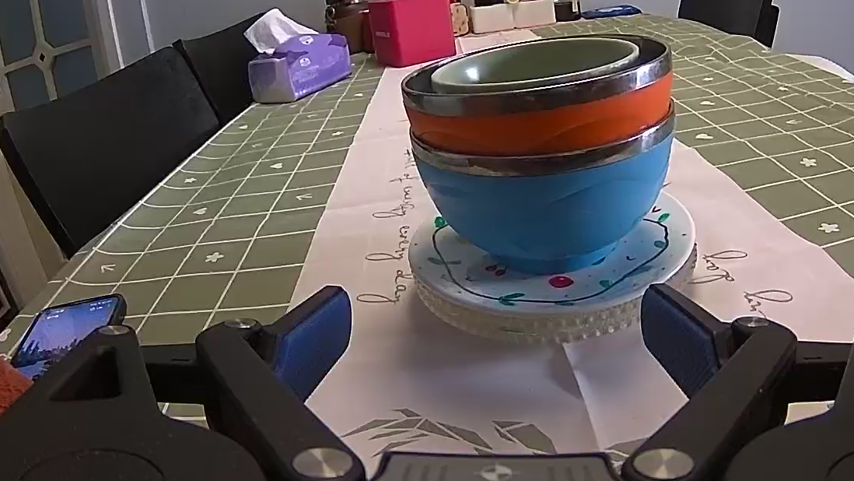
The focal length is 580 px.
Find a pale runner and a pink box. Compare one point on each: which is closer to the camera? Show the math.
Pale runner: at (369, 182), depth ≈ 47.6 cm
Pink box: at (411, 30), depth ≈ 97.9 cm
Comparison: 47.6 < 97.9
Answer: pale runner
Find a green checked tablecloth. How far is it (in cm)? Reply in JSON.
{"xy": [789, 120], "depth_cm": 49.4}
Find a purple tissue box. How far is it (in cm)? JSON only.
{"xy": [299, 77], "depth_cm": 84.4}
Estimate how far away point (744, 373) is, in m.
0.078
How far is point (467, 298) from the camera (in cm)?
25.1
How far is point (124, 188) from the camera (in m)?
0.515
